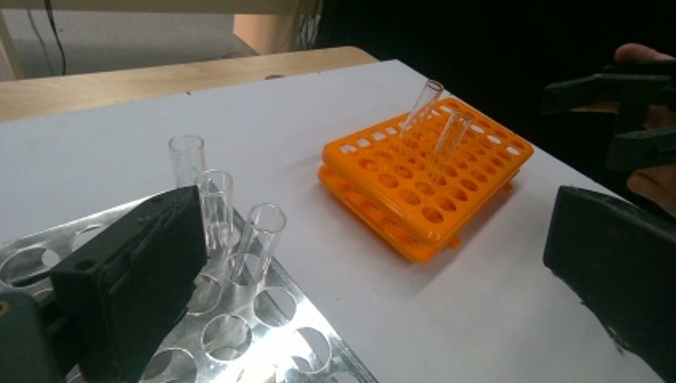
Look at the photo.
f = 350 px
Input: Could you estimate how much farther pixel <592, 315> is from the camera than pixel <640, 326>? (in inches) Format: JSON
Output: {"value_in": 9.0}
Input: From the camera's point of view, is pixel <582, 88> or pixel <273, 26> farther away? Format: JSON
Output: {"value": "pixel <273, 26>"}
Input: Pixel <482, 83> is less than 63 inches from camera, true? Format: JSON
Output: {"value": true}
